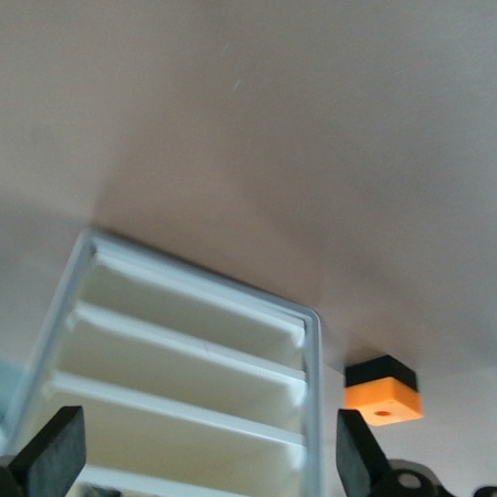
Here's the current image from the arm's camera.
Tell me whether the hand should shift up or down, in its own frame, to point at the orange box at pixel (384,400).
down
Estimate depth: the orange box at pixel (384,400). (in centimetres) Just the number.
55.0
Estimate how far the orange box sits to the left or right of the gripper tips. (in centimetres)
right 20.0
